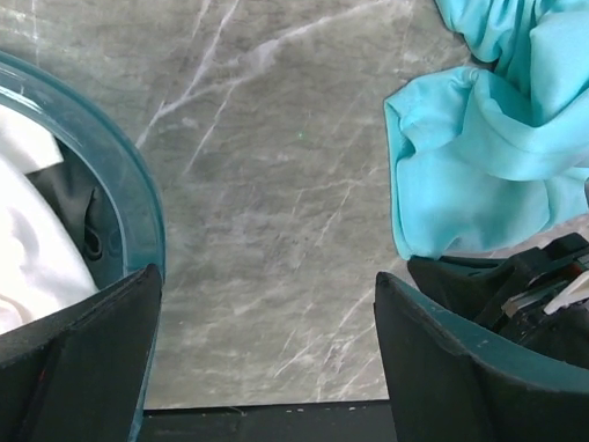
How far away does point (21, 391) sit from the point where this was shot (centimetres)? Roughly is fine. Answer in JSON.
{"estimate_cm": 7}
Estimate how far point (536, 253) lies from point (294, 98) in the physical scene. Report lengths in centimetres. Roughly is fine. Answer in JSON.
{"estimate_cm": 16}
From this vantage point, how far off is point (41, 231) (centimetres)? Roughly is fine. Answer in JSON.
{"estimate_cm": 19}
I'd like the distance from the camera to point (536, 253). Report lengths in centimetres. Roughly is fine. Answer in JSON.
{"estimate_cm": 24}
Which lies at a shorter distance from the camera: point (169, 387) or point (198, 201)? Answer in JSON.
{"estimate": "point (198, 201)"}
